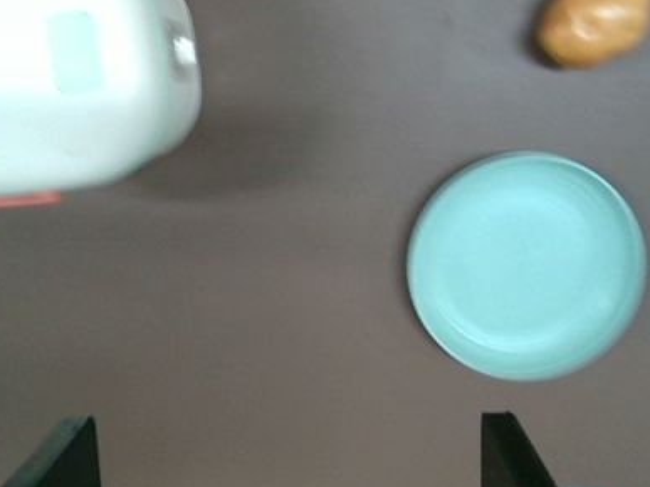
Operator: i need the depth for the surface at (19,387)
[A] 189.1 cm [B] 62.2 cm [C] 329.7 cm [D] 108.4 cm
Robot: [B] 62.2 cm
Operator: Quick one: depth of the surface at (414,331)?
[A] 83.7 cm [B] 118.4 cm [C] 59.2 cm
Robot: [C] 59.2 cm
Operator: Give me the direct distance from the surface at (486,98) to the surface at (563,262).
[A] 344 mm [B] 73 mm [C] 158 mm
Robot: [C] 158 mm
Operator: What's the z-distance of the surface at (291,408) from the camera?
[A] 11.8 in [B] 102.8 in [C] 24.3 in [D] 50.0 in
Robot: [C] 24.3 in
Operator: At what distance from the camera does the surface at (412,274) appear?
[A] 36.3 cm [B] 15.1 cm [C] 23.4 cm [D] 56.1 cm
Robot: [D] 56.1 cm
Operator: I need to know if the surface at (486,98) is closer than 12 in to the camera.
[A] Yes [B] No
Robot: [B] No
